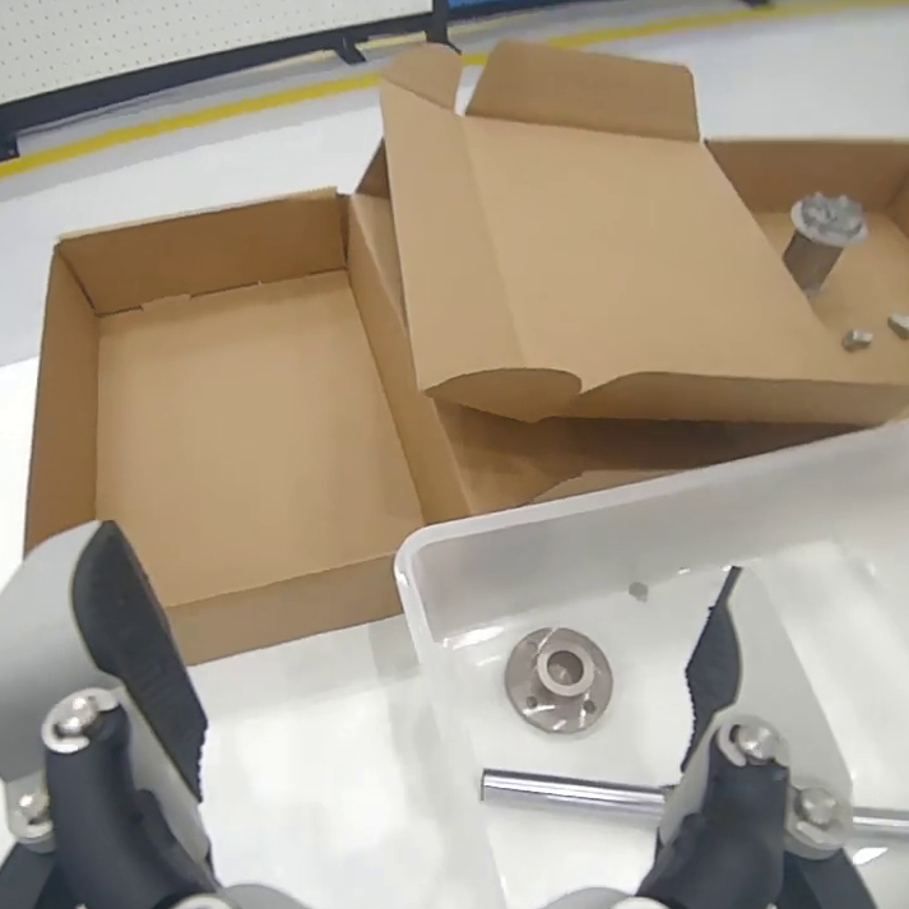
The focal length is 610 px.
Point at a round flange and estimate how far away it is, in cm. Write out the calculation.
Position in the image: (561, 677)
Opposite edges: (502, 681), (612, 681)
Size in pixels = 612 − 502 = 110 px
Actual size ≈ 5.6 cm
Distance = focal length × actual size / size in pixels = 610 × 5.6 / 110 = 31.1 cm
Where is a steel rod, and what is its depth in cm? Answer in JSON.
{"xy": [592, 794], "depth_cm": 28.9}
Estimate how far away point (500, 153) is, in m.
0.41
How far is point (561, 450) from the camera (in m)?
0.33
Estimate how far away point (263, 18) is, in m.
1.68
